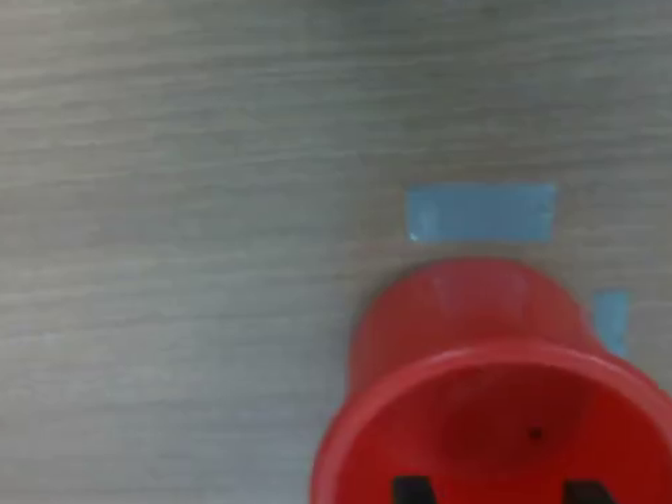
Looking through the camera, the spot at pixel 488,401 is about 10.6 inches away.
The camera depth at the spot at pixel 369,442 is 10.2 inches.
From the spot at pixel 295,326 to the spot at pixel 369,442 it is 1.7 inches.
The distance from the camera to the spot at pixel 517,461 is 10.7 inches.
The camera depth at the spot at pixel 98,253 is 10.3 inches.
